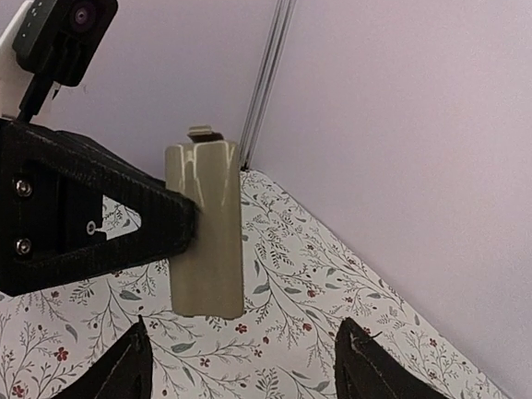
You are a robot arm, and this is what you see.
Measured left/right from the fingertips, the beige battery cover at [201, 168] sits 1.2cm left.
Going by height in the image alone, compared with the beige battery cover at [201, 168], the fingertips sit lower.
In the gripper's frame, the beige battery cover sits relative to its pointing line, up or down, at 4.9cm up.
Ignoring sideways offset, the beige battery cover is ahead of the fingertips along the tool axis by 2.4cm.
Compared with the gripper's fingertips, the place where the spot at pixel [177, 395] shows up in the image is lower.
